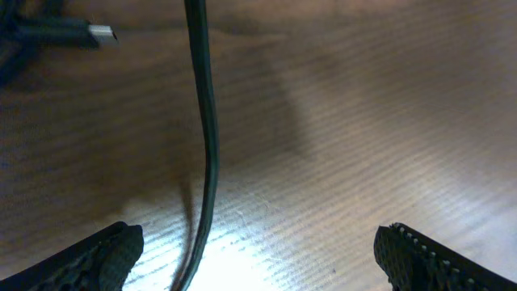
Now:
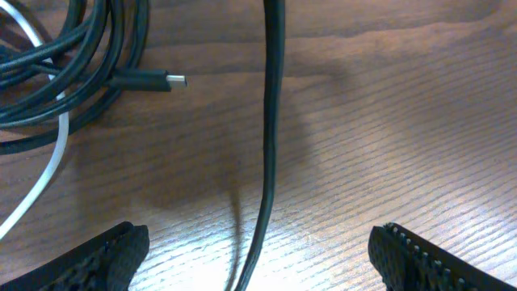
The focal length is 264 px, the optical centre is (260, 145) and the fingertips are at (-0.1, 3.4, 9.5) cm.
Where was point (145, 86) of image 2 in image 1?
[63, 40]
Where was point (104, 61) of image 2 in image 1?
[6, 4]
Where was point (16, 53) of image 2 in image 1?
out of view
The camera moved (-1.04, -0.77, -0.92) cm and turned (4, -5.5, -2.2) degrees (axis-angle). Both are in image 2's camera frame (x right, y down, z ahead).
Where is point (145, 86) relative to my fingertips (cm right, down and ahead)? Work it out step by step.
In image 1: (63, 40)
Lens distortion: small
Without the rotation = (63, 40) rotated by (-4, 5.5, 2.2) degrees = (107, 60)
Disparity in x = 107 - 145 = -38 px
Pixels from centre = 107 - 260 = -153 px
Depth = (focal length · move right - pixels from centre · move ahead) / disparity = (264 · (-1.04) - (-153) · (-0.92)) / (-38) = (-274.56 - 140.76) / (-38) = -415.32 / (-38) = 10.9 cm
Right of the camera = (x - centre x) · depth / focal length = (145 - 260) · 10.9 / 264 = -4.7 cm
Down from the camera = (y - centre y) · depth / focal length = (86 - 145) · 10.9 / 264 = -2.4 cm
Offset = (right, down, depth) - fingertips = (-4.7, -2.4, 10.9) - (-0.1, 3.4, 9.5) = (-4.6, -5.8, 1.4) cm
If I closed now, would that point be between the fingertips? no
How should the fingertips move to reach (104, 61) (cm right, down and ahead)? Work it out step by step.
In image 1: (6, 4)
Lens distortion: small
Without the rotation = (6, 4) rotated by (-4, 5.5, 2.2) degrees = (62, 29)
Disparity in x = 62 - 104 = -42 px
Pixels from centre = 62 - 260 = -198 px
Depth = (focal length · move right - pixels from centre · move ahead) / disparity = (264 · (-1.04) - (-198) · (-0.92)) / (-42) = (-274.56 - 182.16) / (-42) = -456.72 / (-42) = 10.9 cm
Right of the camera = (x - centre x) · depth / focal length = (104 - 260) · 10.9 / 264 = -6.4 cm
Down from the camera = (y - centre y) · depth / focal length = (61 - 145) · 10.9 / 264 = -3.5 cm
Offset = (right, down, depth) - fingertips = (-6.4, -3.5, 10.9) - (-0.1, 3.4, 9.5) = (-6.3, -6.9, 1.4) cm
If I closed now, would that point be between the fingertips? no
